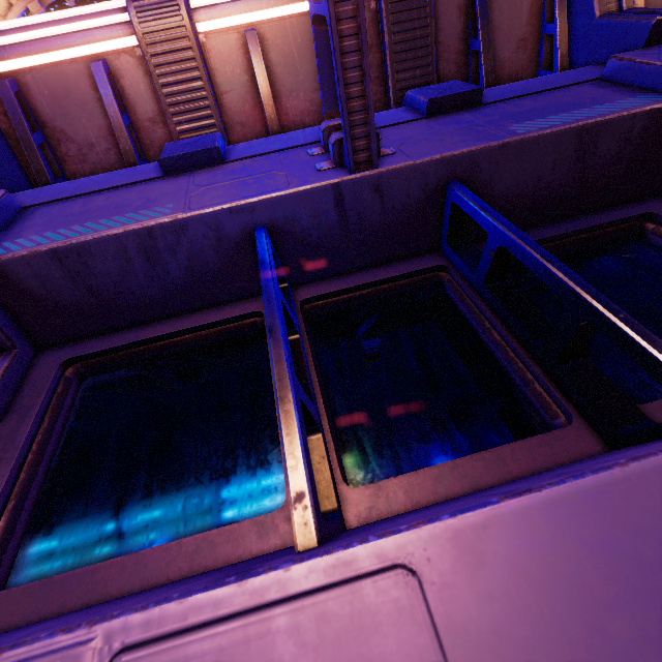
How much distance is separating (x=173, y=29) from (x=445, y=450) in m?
3.31

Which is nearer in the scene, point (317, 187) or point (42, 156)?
point (317, 187)

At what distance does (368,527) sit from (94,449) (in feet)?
4.96

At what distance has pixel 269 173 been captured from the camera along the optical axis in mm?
2029

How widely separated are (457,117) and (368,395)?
2.00 m

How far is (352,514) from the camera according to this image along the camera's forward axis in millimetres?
1171

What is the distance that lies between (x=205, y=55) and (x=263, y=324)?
2.23m

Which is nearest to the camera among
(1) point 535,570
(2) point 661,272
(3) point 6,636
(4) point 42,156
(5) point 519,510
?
(1) point 535,570

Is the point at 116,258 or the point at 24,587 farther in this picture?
the point at 116,258

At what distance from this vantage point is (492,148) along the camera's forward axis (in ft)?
6.24

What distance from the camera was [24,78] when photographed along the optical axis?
2.45 m

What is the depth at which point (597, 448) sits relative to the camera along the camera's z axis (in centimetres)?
121

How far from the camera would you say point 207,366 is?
197 cm

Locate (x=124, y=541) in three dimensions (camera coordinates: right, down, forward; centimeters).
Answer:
(-86, 87, 138)

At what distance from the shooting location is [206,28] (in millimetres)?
2488

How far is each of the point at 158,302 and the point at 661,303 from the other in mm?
2881

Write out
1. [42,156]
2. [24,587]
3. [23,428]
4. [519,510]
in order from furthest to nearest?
[42,156] > [23,428] > [24,587] > [519,510]

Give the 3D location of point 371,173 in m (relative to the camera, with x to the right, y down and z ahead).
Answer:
(0.23, -0.88, 1.85)

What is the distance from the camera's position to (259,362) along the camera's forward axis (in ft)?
6.37

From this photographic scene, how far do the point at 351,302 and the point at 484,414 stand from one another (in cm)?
98

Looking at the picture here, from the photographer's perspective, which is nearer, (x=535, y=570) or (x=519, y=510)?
(x=535, y=570)

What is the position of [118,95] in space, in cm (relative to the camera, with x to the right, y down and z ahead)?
(-164, -182, 256)

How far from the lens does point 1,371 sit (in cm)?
174
